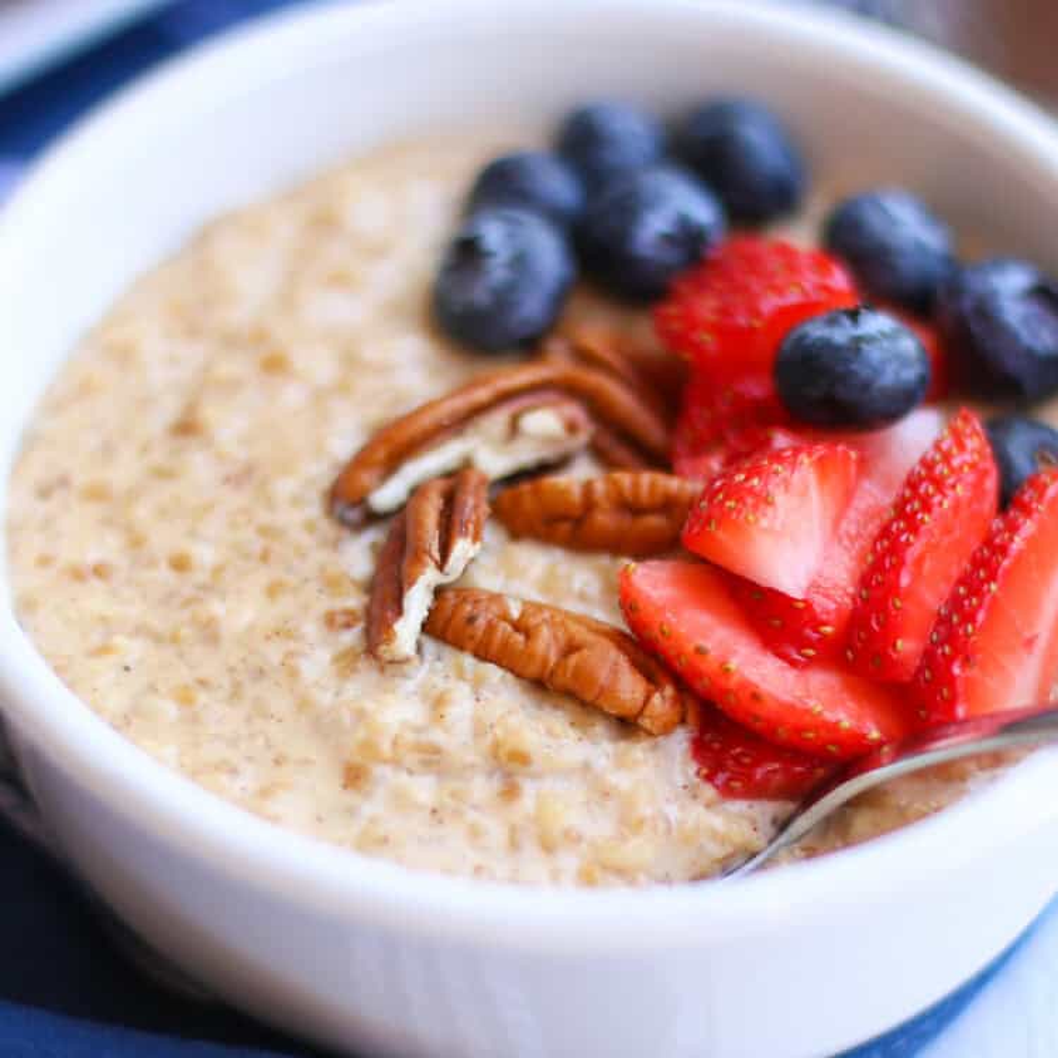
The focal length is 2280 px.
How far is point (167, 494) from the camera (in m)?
0.238
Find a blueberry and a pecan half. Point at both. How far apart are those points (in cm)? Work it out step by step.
Blueberry: pixel (851, 370), depth ≈ 22.7 cm
Pecan half: pixel (466, 409), depth ≈ 24.0 cm
Difference in the image plane ≈ 3.9 cm
Depth difference = 24.0 - 22.7 = 1.3 cm
Straight-line distance = √(difference in the image plane² + depth difference²) = √(3.9² + 1.3²) = 4.1 cm
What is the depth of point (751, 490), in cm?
21.7
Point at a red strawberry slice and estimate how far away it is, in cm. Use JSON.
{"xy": [748, 666], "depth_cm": 21.3}
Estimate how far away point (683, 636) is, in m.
0.214
